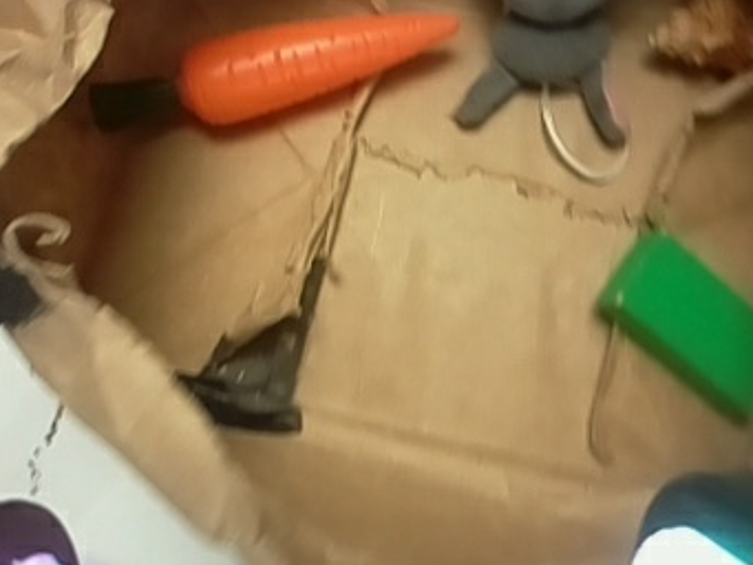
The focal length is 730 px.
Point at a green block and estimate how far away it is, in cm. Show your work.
Location: (665, 301)
Edge pixels: (667, 365), (730, 287)
Apparent size = sqrt((730 - 667)^2 + (365 - 287)^2) = 100 px
True size ≈ 3.2 cm
Distance = focal length * true size / apparent size = 730 * 3.2 / 100 = 23.4 cm
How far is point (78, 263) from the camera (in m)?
0.264
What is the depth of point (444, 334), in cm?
25.2
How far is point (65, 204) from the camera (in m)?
0.263
